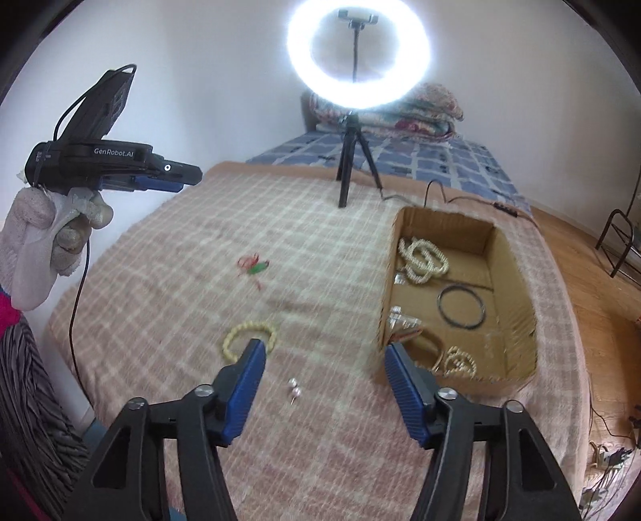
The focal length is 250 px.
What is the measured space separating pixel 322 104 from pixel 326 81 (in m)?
0.798

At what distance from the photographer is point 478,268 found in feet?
1.067

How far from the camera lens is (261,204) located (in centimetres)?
50.4

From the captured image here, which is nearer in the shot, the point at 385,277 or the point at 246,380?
the point at 246,380

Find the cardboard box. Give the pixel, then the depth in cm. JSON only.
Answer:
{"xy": [517, 281], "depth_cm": 23.9}

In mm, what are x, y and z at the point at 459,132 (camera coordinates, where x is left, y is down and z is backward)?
(-883, -941, -1201)

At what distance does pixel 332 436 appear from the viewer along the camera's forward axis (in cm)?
19.2

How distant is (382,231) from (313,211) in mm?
143

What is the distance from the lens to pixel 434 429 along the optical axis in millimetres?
62

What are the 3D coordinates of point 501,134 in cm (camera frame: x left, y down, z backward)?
(-114.1, -92.1, -105.3)

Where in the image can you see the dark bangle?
(461, 307)

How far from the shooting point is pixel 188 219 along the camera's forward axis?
0.486 metres

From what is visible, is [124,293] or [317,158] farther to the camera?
[317,158]

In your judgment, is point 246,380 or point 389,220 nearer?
point 246,380

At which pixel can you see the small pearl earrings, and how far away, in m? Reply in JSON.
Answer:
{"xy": [295, 387], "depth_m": 0.229}

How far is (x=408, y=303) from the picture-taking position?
0.293 meters

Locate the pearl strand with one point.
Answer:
(423, 259)

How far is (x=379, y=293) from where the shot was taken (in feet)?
1.021

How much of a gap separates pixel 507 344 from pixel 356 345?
187 mm

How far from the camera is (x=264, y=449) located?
18.3 centimetres

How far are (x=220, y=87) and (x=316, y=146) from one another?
0.462m
